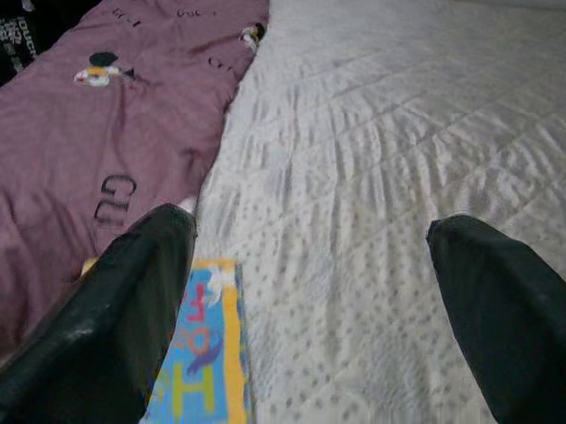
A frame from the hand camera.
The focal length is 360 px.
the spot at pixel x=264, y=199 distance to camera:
50.7 cm
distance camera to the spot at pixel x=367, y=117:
66.6 cm
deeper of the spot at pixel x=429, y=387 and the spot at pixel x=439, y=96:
the spot at pixel x=439, y=96
